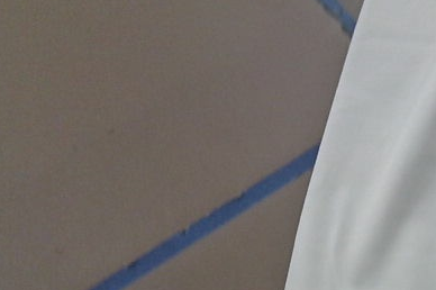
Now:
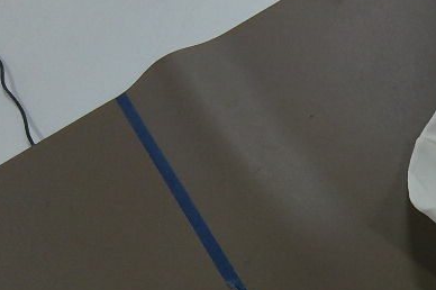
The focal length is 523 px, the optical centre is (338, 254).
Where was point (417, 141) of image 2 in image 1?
out of view
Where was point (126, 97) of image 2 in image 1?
out of view
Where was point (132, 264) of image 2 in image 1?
out of view
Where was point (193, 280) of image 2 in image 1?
out of view
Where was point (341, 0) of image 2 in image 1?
out of view
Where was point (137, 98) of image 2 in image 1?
out of view
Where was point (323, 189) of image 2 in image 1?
out of view
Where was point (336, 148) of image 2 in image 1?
out of view
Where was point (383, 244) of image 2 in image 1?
out of view
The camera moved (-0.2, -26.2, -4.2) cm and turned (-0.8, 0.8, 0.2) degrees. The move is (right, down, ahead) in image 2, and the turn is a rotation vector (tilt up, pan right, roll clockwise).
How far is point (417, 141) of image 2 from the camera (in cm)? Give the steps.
Match in image 1: out of view, so can't triangulate
Depth by eye ≈ 39.8 cm
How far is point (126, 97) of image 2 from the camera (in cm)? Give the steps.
Match in image 1: out of view, so can't triangulate
Depth by eye ≈ 44.2 cm
